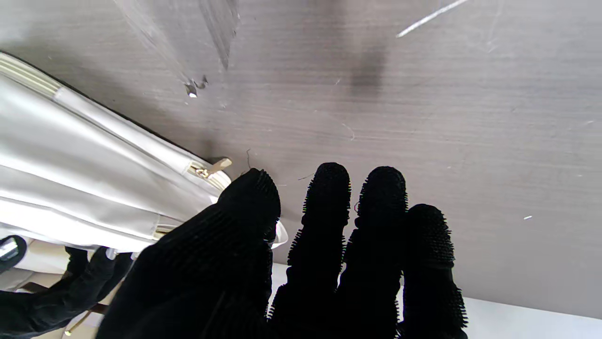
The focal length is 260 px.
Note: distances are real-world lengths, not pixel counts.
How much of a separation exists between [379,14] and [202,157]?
201 millimetres

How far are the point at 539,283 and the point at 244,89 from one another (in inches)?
19.33

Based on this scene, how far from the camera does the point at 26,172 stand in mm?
187

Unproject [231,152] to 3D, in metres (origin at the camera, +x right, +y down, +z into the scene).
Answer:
(-0.059, -0.026, 0.240)

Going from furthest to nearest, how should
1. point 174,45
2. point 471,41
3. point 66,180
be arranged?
point 66,180 → point 174,45 → point 471,41

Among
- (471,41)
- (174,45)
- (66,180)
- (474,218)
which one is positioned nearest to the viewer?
(471,41)

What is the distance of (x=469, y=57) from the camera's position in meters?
0.12

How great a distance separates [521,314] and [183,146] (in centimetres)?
67.9

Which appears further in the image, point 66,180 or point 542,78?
point 66,180

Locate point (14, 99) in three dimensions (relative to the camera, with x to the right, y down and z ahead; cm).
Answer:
(-20.6, -6.0, 18.5)

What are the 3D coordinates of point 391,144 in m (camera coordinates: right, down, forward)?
(0.070, -0.026, 0.186)

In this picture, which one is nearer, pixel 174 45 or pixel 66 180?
pixel 174 45

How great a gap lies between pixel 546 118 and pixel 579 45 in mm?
45

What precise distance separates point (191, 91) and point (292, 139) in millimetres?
81

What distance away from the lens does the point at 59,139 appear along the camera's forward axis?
0.20 meters

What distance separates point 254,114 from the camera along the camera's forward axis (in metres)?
0.19

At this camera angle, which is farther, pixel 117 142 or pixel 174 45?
pixel 117 142

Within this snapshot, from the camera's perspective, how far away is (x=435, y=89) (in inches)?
5.57

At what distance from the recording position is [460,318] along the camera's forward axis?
0.08 meters

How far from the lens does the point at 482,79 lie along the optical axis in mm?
131

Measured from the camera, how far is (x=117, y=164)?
0.22 m

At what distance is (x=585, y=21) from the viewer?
0.10 m
